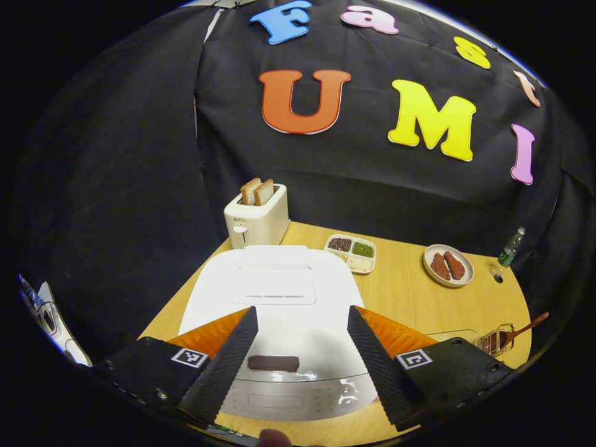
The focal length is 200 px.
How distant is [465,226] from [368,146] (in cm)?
53.8

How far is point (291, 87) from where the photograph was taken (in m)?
0.508

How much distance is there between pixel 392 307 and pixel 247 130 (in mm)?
739

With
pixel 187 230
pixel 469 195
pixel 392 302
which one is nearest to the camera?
pixel 392 302

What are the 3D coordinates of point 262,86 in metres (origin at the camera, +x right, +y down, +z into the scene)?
(-0.132, -0.534, 0.519)

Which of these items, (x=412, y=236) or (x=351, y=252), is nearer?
(x=351, y=252)

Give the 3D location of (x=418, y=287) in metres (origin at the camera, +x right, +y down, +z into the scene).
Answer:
(0.314, 0.190, 0.424)

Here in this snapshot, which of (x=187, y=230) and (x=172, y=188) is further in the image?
(x=187, y=230)

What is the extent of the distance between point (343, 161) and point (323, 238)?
0.289m

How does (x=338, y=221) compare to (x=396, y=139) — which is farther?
(x=338, y=221)

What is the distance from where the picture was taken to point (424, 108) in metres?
0.441

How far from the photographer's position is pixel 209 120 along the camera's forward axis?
1.908 ft

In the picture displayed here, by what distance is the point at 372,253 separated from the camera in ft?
1.762

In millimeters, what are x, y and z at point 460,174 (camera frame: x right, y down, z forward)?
(571, -205, 507)

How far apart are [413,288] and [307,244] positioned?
33.6cm

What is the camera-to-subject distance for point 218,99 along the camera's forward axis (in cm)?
53.6

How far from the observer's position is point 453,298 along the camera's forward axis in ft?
1.211

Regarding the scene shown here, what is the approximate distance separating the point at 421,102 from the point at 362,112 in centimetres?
21.6

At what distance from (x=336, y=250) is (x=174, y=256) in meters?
0.646

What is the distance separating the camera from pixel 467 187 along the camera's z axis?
1.697 ft

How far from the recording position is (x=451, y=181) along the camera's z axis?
20.98 inches

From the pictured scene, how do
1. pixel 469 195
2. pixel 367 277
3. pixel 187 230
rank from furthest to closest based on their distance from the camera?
pixel 187 230 → pixel 469 195 → pixel 367 277

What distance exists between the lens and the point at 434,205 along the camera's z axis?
1.949 feet
